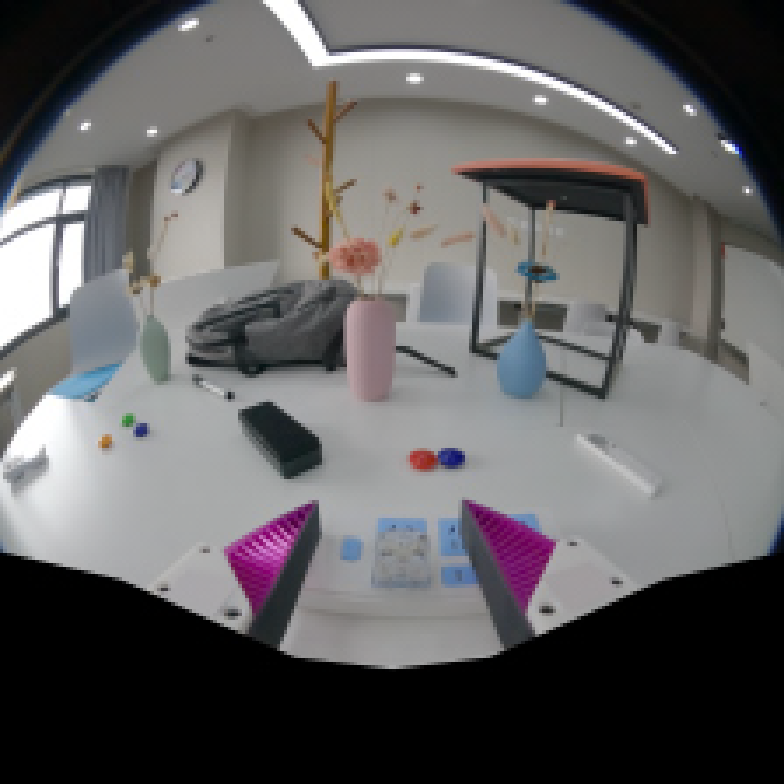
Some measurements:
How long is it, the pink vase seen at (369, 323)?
15.6 cm
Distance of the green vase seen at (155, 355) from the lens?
49.8 cm
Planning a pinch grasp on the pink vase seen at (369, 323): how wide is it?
6.3 cm
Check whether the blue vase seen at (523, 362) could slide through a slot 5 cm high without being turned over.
No
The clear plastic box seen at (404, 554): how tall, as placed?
6.5 cm
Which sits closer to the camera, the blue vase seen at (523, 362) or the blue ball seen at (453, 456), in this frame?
The blue ball
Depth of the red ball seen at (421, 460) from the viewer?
32.6 cm
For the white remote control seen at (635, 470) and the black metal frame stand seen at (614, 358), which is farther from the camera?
The black metal frame stand
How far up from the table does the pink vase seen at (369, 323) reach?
14.6 cm
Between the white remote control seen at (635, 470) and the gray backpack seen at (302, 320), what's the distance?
60.7 cm
